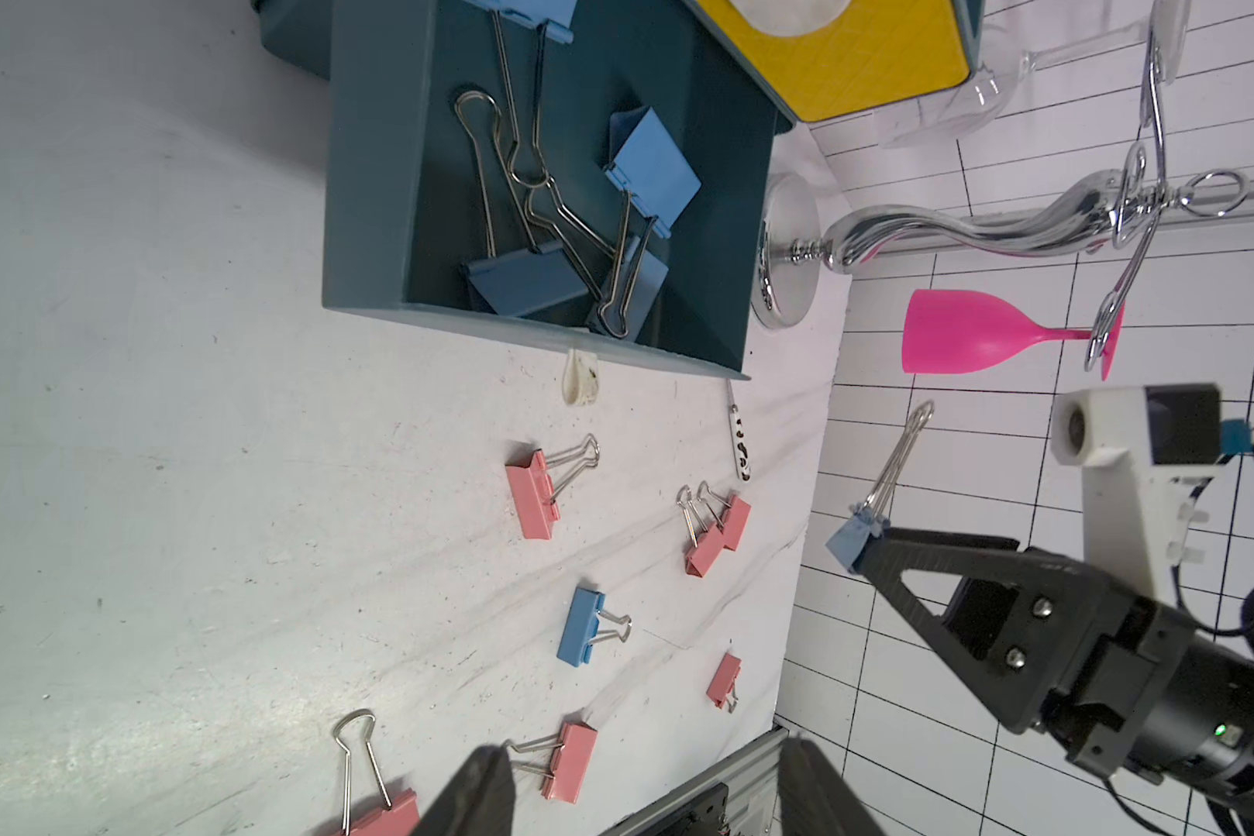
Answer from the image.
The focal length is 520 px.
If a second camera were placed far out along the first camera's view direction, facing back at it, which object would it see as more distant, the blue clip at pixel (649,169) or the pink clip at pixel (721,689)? The blue clip
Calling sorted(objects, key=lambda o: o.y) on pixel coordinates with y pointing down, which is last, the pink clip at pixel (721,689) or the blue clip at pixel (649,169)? The pink clip
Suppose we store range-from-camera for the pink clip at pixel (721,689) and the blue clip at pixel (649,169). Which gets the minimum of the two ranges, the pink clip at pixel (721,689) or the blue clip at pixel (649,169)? The blue clip
